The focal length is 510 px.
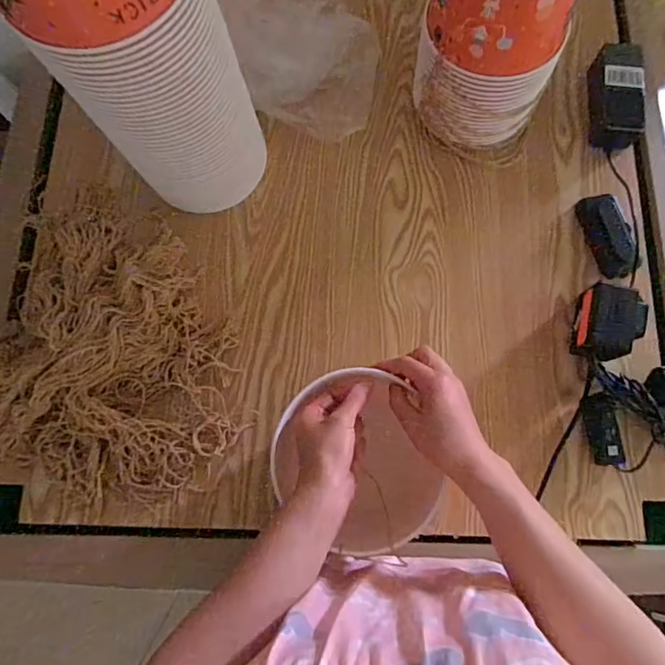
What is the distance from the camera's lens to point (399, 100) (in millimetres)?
679

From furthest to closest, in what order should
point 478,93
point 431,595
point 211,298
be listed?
point 211,298 → point 478,93 → point 431,595

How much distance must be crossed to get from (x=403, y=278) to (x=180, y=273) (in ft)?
0.904

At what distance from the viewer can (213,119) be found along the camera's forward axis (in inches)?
21.60

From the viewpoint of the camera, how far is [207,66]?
20.00 inches

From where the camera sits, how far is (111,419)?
584mm

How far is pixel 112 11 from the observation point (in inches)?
13.72

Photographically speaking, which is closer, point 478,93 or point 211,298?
point 478,93

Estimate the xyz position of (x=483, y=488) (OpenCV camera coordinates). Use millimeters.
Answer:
(124, 127, 432)

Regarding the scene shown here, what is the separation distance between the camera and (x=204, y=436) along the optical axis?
23.97 inches

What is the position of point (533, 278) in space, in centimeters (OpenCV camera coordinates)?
(25.1, -6.9, 63.0)

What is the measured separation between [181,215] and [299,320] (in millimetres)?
207

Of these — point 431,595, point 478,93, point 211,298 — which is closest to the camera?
point 431,595

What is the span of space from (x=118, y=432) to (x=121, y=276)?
0.175 metres

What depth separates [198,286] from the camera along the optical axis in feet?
2.089

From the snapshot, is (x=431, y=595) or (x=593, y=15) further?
(x=593, y=15)

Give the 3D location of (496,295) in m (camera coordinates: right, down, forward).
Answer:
(0.203, -0.047, 0.630)

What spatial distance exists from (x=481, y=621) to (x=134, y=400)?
420 millimetres

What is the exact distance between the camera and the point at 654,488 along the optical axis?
0.570 m

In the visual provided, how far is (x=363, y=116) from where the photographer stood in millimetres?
656

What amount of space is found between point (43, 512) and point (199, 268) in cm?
32.7

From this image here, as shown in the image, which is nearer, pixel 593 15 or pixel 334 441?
pixel 334 441

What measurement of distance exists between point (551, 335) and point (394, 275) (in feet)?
0.667
